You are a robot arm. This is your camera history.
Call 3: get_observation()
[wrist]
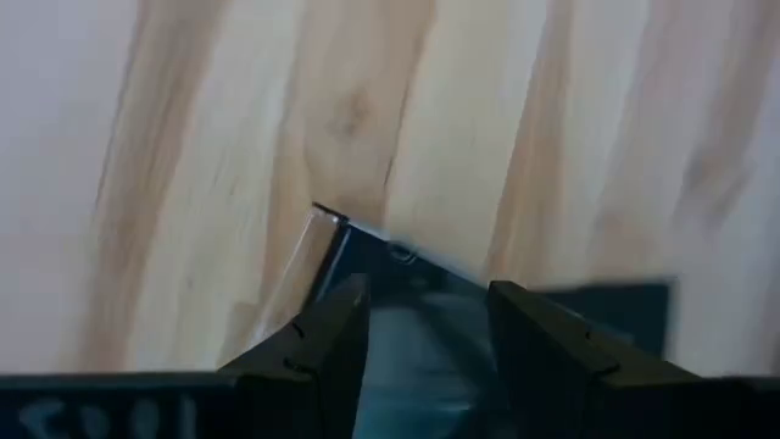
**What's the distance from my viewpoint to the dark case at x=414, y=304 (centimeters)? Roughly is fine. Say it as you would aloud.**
sixteen centimetres

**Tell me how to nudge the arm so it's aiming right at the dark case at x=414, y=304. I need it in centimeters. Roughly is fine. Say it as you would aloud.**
left: zero centimetres, then down: three centimetres

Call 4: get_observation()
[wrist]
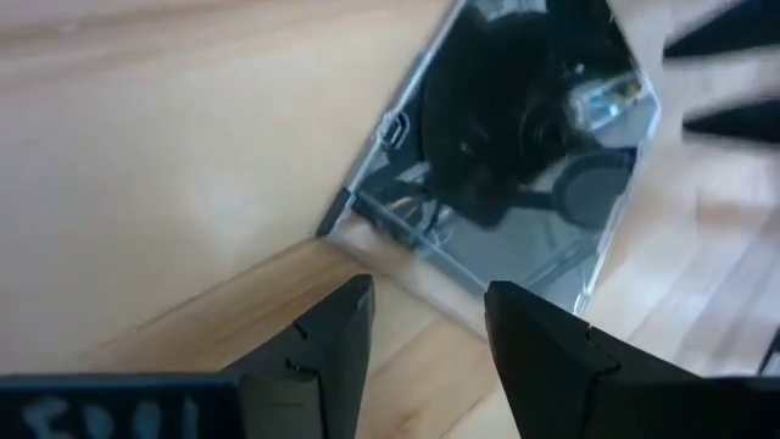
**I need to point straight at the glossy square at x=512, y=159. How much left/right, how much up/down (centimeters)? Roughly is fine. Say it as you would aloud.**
right: three centimetres, then up: three centimetres

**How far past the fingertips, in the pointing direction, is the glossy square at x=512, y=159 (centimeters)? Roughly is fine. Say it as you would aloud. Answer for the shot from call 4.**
three centimetres

